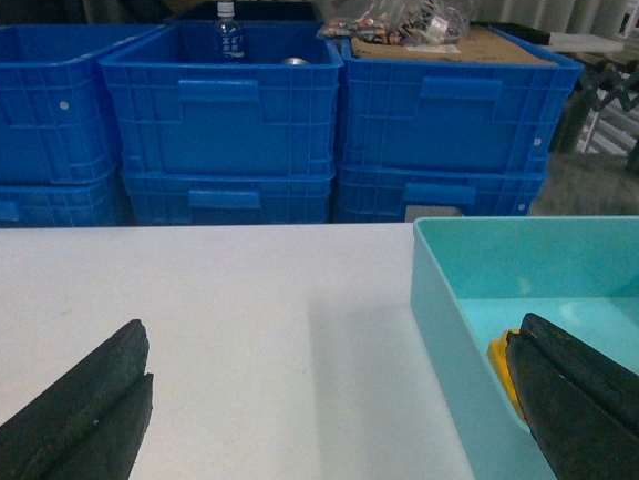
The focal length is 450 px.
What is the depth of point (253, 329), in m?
0.452
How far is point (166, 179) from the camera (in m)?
0.644
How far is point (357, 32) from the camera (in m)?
0.770
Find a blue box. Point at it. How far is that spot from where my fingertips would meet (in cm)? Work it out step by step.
Where the fingertips would meet: at (334, 326), depth ≈ 10.0 cm
Blue box: at (197, 116), depth ≈ 59.9 cm
Forward = object depth - fingertip depth = 59.9 - 10.0 = 49.9 cm
Right of the fingertips ≈ -14.0 cm
Down from the fingertips ≈ -16.7 cm
Distance = √(forward² + right² + down²) = √(49.9² + (-14.0)² + (-16.7)²) = 54.5 cm
